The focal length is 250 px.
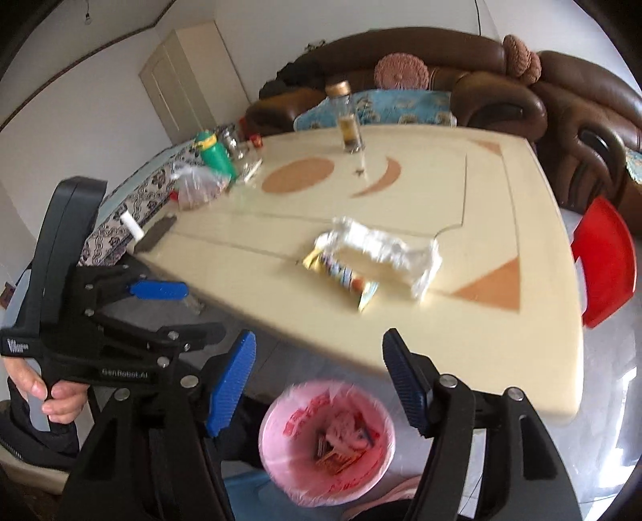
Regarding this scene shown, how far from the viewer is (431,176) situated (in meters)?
0.47

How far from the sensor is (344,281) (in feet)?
1.04

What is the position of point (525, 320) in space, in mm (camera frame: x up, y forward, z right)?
(-63, 222, 260)

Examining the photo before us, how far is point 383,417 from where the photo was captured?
0.37m

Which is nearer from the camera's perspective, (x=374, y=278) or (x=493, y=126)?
(x=374, y=278)

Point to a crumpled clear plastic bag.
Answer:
[385, 248]

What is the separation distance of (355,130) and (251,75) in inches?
98.10

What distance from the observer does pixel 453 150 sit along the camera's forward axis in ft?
1.70

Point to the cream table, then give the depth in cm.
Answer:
(481, 345), 23.0 cm

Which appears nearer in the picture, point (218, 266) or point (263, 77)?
point (218, 266)

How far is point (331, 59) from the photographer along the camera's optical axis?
4.533 feet

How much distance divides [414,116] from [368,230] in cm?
97.3

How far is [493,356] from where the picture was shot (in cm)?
21.6

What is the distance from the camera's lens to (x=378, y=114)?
106.6 centimetres

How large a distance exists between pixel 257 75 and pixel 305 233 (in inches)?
106.01

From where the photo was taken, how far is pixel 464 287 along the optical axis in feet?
0.93

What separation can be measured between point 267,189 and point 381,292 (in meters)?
0.45

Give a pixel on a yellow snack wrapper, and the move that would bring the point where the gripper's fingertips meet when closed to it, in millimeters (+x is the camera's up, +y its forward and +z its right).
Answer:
(345, 276), offset (29, 189, 35)

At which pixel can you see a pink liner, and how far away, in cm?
(281, 453), 41.5 cm

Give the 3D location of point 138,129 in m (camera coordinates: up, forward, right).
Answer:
(1.976, 2.335, -2.519)

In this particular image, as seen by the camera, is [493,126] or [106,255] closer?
[493,126]
